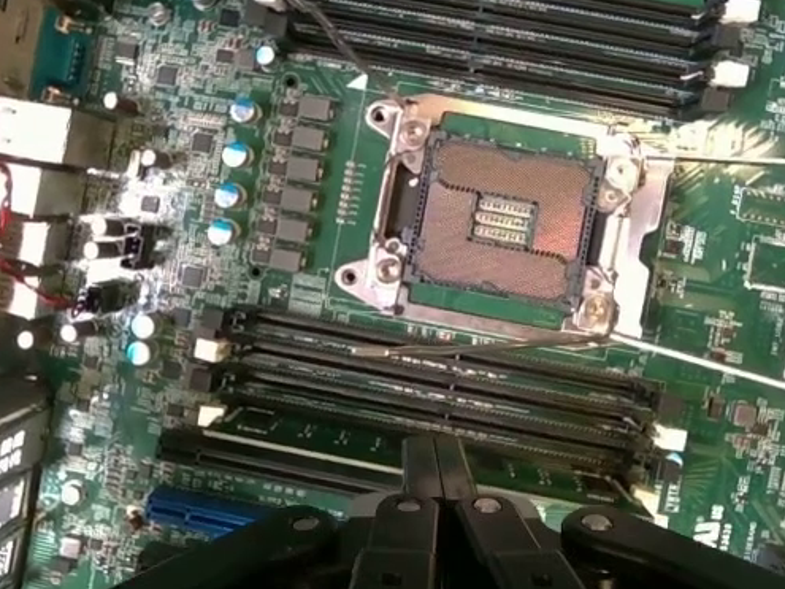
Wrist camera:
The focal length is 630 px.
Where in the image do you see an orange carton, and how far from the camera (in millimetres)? I can't tell, because I don't see any orange carton.
check: width of the CPU socket < 26 mm? Return a boolean. False
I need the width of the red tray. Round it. This photo doesn't show any red tray.
